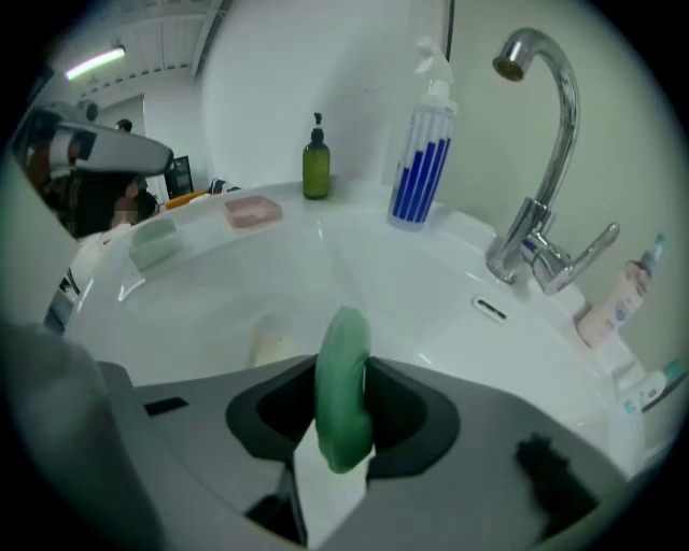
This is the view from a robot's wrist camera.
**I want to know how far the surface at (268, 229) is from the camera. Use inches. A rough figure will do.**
9 in

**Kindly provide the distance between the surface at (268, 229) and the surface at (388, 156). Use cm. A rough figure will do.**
27 cm

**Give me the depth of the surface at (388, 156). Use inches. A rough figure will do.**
11 in

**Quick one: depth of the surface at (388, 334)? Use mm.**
249 mm

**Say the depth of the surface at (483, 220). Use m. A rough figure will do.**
0.31 m

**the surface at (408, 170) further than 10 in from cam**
no

